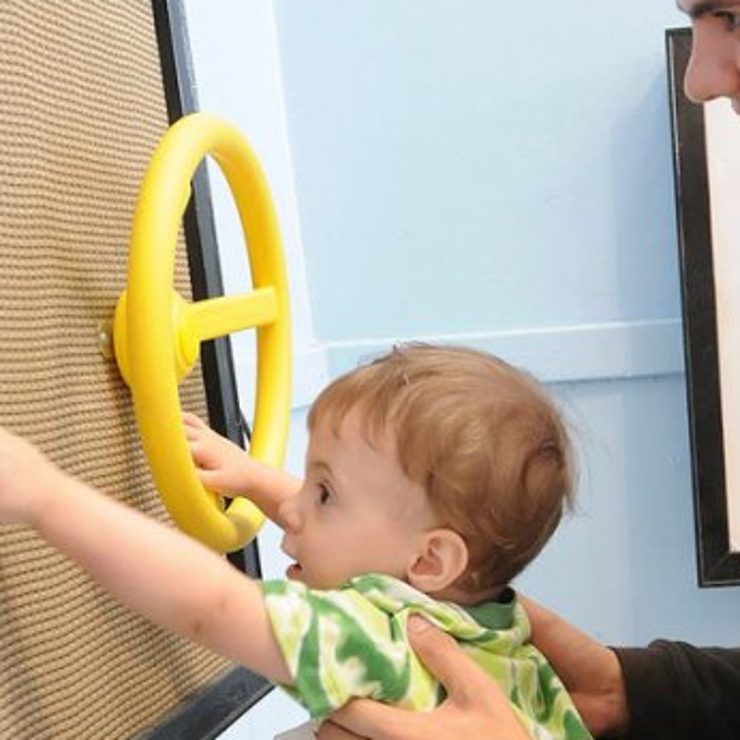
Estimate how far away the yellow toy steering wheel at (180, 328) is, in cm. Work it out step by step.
Endpoints: (205, 113), (205, 545)
Actual size ≈ 33.5 cm
Size in pixels = 545 − 113 = 432 px
Focal length ≈ 1770 px
Distance from the camera = focal length × actual size / size in pixels = 1770 × 33.5 / 432 = 137.3 cm
